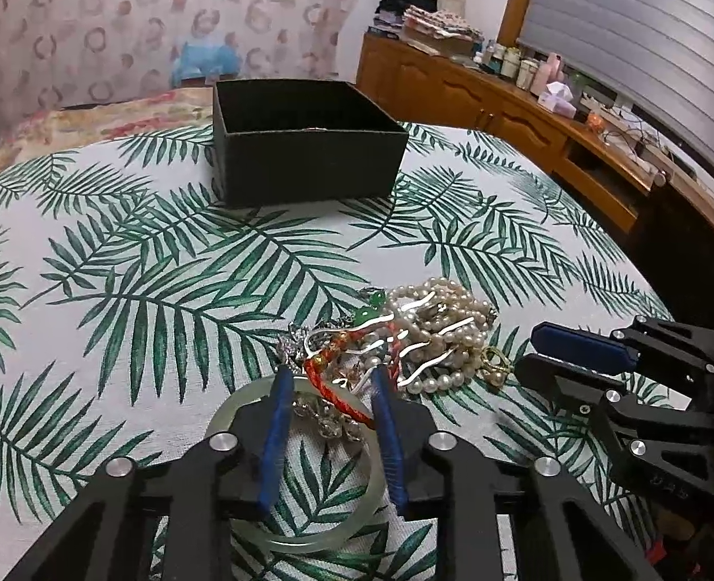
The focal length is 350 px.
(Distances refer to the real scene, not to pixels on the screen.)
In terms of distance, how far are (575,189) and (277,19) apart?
178.9cm

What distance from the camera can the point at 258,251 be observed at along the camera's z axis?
0.663 ft

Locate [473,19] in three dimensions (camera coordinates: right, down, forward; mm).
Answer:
(735, -1611, 1547)

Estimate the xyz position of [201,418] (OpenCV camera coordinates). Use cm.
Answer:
(-6.5, 5.4, 13.0)

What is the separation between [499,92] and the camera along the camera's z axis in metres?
1.21

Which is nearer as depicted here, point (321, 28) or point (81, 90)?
point (81, 90)

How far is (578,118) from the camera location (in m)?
1.19

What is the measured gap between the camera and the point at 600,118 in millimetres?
1105

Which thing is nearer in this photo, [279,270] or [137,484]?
[137,484]

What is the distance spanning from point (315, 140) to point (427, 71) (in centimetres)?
171.1

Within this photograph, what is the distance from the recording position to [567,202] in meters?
0.37

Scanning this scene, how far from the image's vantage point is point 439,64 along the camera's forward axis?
4.698ft

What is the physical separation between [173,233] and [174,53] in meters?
1.98

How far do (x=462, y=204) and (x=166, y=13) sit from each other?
201.1cm

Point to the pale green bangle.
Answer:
(235, 404)

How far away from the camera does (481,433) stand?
15.4cm

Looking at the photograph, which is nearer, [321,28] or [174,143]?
[174,143]

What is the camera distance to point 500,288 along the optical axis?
0.746ft
